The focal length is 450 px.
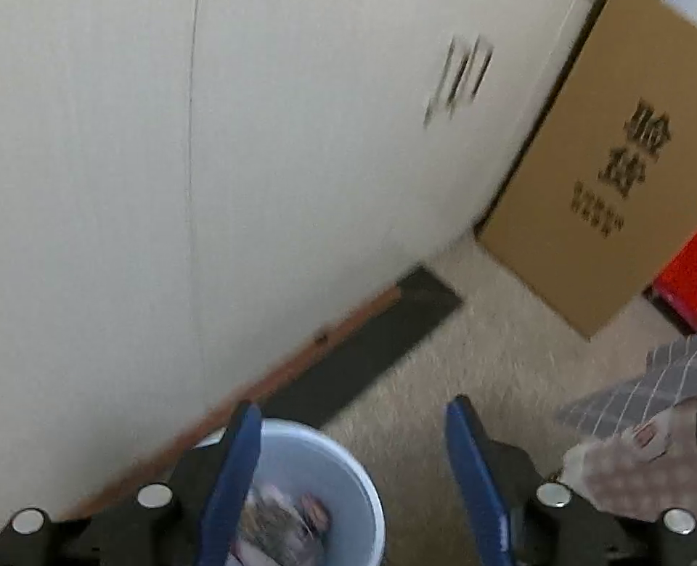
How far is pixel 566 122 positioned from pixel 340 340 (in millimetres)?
708

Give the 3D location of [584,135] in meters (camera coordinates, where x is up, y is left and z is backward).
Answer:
(0.338, -0.531, -0.873)

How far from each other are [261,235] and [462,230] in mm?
773

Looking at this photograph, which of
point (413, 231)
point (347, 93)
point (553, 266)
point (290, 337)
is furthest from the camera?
point (553, 266)

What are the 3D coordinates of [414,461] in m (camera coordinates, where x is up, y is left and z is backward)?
(-0.333, -0.123, -0.781)

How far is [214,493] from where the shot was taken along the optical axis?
0.08m

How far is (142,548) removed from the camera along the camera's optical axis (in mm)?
58

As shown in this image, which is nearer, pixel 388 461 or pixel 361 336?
pixel 388 461

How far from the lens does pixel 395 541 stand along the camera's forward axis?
2.217 feet

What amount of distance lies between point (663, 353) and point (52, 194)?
0.69m

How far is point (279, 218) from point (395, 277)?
20.64 inches

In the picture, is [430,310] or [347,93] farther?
[430,310]

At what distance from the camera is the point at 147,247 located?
1.164ft

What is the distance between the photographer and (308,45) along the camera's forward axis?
0.33m

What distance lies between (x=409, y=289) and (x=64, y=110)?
2.955ft

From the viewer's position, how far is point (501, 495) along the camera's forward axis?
0.07 meters

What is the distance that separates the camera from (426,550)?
2.211 ft

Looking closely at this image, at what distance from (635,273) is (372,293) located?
2.124ft

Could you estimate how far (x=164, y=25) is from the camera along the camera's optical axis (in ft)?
0.74

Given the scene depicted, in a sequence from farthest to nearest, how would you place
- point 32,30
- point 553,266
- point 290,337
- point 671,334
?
1. point 671,334
2. point 553,266
3. point 290,337
4. point 32,30

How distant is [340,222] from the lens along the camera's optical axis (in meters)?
0.59

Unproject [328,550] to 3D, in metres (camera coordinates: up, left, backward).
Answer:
(-0.391, 0.030, -0.572)

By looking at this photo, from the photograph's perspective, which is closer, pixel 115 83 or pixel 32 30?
pixel 32 30
